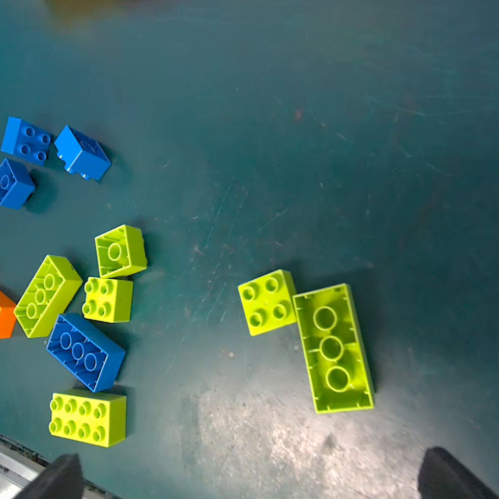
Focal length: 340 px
Input: Suppose the picture is rotated 270 degrees counterclockwise. Is the long lime brick at (333,348) then in the top or bottom half?
Output: Bottom.
Input: When the long lime brick at (333,348) is dragged toward the photo's centre, which side of it leads, right or left?
Output: Left.
